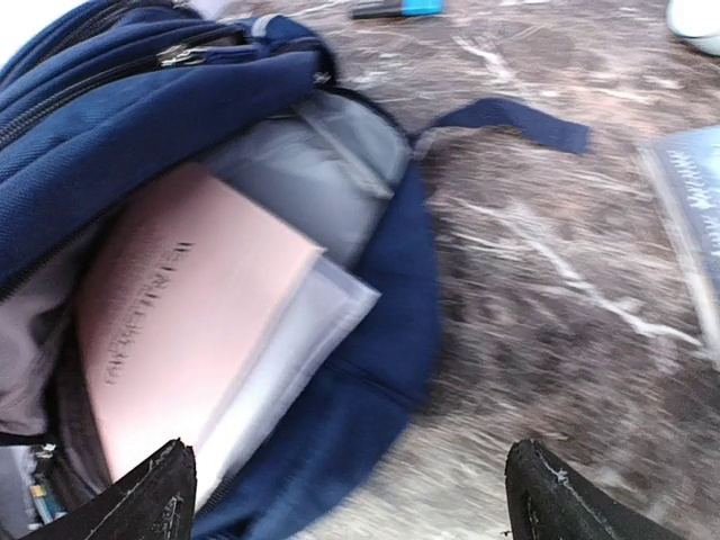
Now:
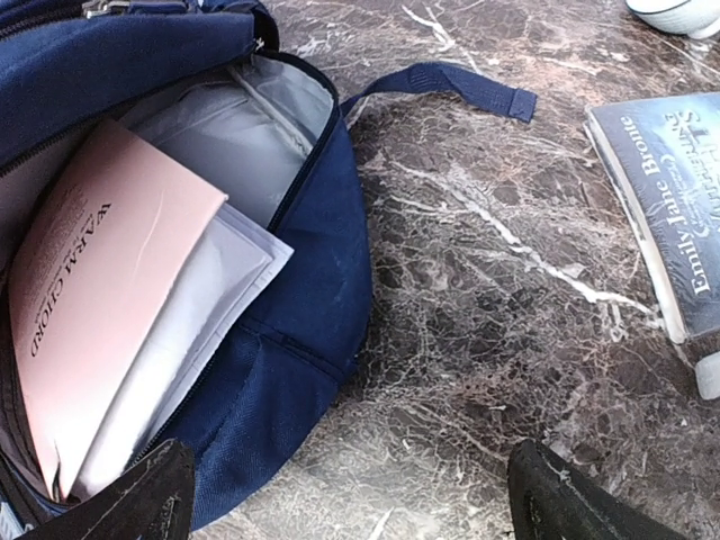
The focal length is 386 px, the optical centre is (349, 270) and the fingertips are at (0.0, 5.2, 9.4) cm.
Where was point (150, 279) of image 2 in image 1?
[241, 320]
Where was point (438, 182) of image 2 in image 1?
[497, 218]
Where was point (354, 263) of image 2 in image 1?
[426, 301]
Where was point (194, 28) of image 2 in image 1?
[265, 73]
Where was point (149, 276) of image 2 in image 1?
[239, 317]
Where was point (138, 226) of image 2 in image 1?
[222, 269]
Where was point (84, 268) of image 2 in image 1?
[166, 304]
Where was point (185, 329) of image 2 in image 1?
[275, 369]
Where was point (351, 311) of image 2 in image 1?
[423, 345]
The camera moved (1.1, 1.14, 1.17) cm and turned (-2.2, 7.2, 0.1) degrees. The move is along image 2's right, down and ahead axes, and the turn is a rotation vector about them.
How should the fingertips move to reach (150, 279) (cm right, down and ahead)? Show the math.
Same point in image 1: (241, 320)
Lens distortion: too large to triangulate
Estimated depth: about 13.2 cm
Right of the camera: about -7.5 cm
Down from the camera: about 0.3 cm
Offset = (right, down, depth) - fingertips = (-7.5, 0.3, 13.2) - (0.0, 5.2, 9.4) = (-7.5, -4.9, 3.8) cm
Between the fingers? no
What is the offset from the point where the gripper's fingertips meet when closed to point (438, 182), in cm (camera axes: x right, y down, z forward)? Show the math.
Same point in image 1: (497, 218)
Lens distortion: small
Without the rotation = (497, 218) rotated by (2.2, -7.2, -0.1) degrees = (444, 205)
Disparity in y = 205 - 182 = 23 px
Pixels from centre = 205 - 270 = -65 px
Depth = (focal length * move down - pixels from centre * move ahead) / disparity = (386 * 1.14 - (-65) * 1.17) / 23 = (440.04 - (-76.05)) / 23 = 516.09 / 23 = 22.4 cm
Right of the camera: about 5.3 cm
Down from the camera: about -5.3 cm
Offset = (right, down, depth) - fingertips = (5.3, -5.3, 22.4) - (0.0, 5.2, 9.4) = (5.3, -10.5, 13.0) cm
Between the fingers? no
